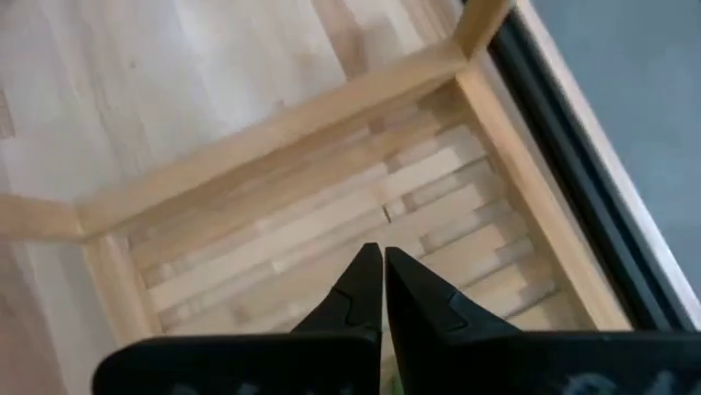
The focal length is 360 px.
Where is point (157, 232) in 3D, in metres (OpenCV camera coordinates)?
(-0.122, 0.021, 0.214)

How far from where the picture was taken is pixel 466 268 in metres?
0.214

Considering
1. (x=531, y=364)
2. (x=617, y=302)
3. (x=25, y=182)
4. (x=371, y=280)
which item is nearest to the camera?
(x=531, y=364)

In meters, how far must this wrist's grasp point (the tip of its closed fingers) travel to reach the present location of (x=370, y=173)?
0.118

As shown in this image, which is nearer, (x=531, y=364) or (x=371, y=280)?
(x=531, y=364)

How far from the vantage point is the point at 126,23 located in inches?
9.38

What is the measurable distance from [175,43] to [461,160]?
8.04 inches

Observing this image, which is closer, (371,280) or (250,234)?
(371,280)

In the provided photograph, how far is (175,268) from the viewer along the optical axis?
0.211 m

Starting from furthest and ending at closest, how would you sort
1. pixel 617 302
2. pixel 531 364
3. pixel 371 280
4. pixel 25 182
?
1. pixel 25 182
2. pixel 617 302
3. pixel 371 280
4. pixel 531 364

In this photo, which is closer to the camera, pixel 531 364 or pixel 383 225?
pixel 531 364

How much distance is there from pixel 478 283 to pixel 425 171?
0.245 ft

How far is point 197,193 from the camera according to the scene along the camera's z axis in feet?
0.701

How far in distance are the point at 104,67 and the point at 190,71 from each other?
58 millimetres

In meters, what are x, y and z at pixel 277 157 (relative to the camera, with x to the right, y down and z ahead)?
(-0.049, -0.024, 0.218)

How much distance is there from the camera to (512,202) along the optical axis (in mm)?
220

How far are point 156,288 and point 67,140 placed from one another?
11.4cm

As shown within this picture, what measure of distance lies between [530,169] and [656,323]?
106 mm

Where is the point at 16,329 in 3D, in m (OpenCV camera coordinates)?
(-0.199, 0.077, 0.206)

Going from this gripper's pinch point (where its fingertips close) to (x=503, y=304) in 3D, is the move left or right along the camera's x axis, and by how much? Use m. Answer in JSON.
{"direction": "right", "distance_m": 0.076}

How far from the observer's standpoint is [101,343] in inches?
8.08

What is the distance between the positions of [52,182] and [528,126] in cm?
29.9

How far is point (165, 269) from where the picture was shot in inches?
8.26

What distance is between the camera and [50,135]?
226 millimetres

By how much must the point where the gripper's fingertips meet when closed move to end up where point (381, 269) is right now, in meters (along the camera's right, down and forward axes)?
(-0.005, -0.001, -0.023)

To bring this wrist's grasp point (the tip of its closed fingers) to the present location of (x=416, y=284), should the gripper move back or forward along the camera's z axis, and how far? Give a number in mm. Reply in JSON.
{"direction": "back", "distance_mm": 32}

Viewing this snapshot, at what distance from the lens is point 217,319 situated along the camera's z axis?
207mm
